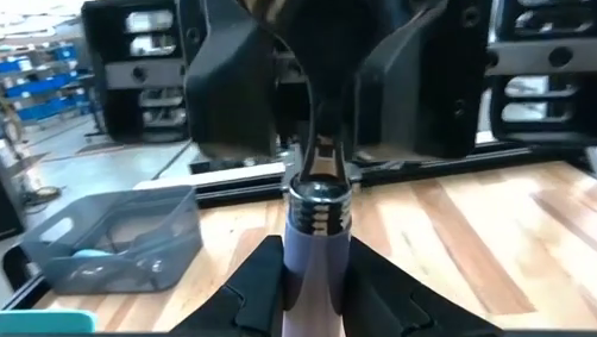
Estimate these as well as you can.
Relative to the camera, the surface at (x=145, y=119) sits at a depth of 15.5 cm.
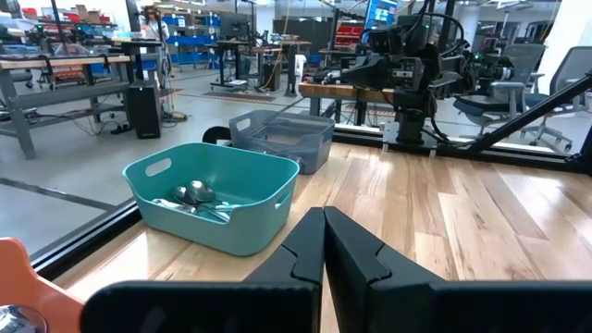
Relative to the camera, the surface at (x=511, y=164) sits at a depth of 66.0 cm.
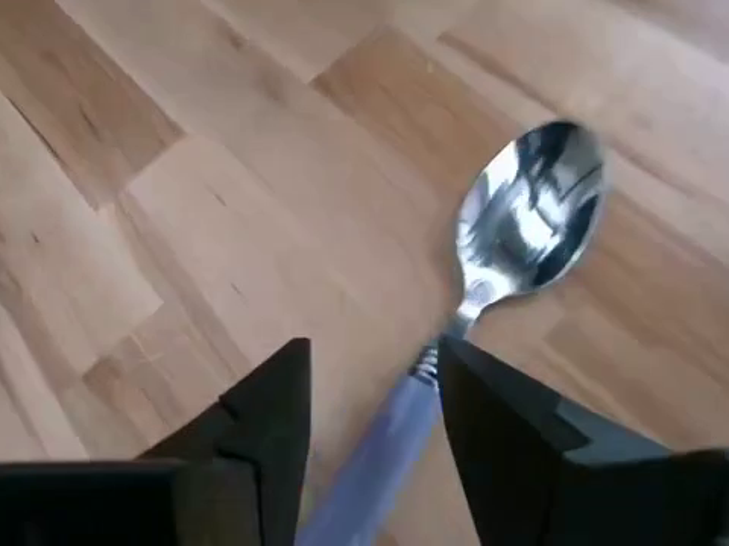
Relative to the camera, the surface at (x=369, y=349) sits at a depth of 14.1 cm.
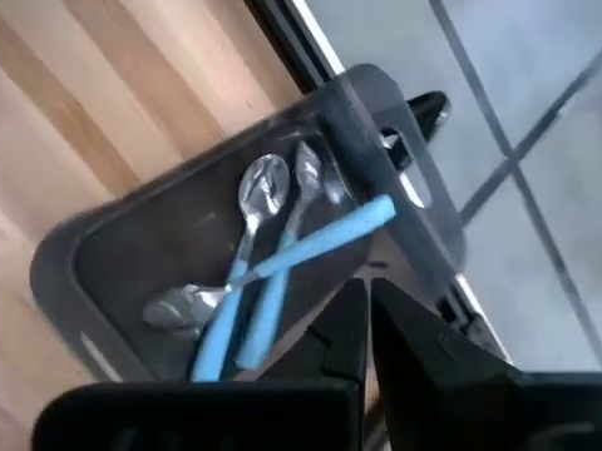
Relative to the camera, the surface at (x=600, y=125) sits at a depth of 215.6 cm.
